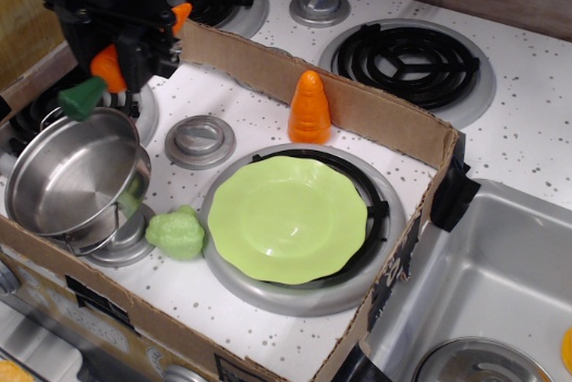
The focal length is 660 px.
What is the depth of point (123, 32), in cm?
38.6
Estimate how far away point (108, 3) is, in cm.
36.9
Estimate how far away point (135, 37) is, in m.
0.378
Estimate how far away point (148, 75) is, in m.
0.421
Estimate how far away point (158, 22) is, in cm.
36.4
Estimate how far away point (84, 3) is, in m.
0.375
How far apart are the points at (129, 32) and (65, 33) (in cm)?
5.1
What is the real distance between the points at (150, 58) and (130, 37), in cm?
3.9
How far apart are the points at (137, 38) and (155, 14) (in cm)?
1.9
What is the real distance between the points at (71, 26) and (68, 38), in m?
0.014
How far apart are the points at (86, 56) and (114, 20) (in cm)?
4.1
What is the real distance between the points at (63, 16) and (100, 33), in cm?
3.4
